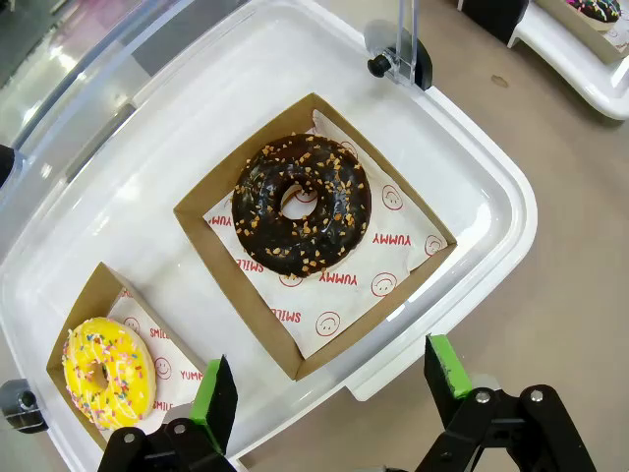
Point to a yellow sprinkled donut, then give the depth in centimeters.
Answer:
(105, 372), 24.1 centimeters

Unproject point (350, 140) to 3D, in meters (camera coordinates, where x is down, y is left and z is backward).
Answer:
(-0.068, -0.024, -0.232)

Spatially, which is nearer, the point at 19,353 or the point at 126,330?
the point at 126,330

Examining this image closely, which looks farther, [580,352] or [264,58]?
[264,58]

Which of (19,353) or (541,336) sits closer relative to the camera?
(541,336)

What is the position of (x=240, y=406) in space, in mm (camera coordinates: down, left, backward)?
(119, 53, -234)

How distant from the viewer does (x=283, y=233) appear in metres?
0.22

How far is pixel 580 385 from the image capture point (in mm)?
202

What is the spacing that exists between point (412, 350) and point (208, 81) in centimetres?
27.0

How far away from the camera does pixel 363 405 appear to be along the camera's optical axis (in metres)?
0.23

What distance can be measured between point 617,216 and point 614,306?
0.07 metres

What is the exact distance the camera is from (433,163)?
23.6 centimetres

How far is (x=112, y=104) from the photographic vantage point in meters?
0.26

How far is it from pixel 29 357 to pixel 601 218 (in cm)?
54.1

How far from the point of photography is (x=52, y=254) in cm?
28.9

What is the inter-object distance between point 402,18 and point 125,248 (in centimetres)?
26.7

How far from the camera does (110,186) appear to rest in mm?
285

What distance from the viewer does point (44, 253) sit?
29.1 centimetres
